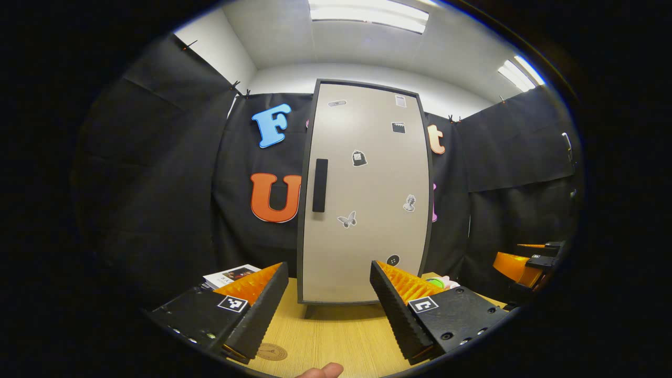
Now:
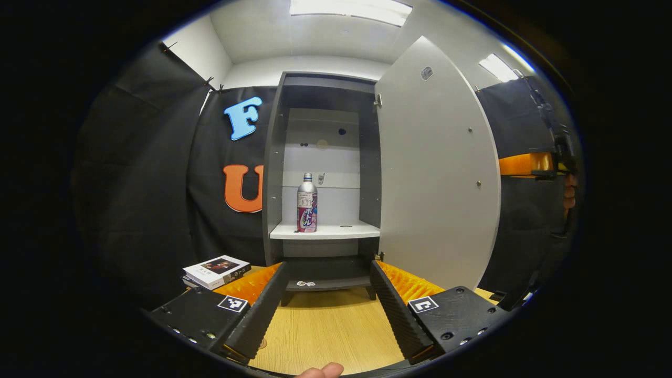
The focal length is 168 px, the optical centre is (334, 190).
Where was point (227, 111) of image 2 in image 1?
[255, 117]
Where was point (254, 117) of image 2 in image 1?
[283, 125]
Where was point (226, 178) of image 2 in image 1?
[253, 186]
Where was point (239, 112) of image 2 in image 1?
[267, 119]
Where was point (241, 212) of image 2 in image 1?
[268, 222]
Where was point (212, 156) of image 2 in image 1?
[239, 162]
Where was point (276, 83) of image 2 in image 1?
[309, 90]
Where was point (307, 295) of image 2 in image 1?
[332, 309]
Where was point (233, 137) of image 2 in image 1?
[261, 145]
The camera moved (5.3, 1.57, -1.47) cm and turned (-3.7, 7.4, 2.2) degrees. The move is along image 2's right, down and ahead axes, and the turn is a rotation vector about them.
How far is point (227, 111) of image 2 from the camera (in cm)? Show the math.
Match in image 1: (255, 117)
Lens distortion: too large to triangulate
Estimated depth: about 84.1 cm
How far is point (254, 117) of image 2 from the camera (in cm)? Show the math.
Match in image 1: (283, 125)
Lens distortion: too large to triangulate
Estimated depth: about 90.9 cm
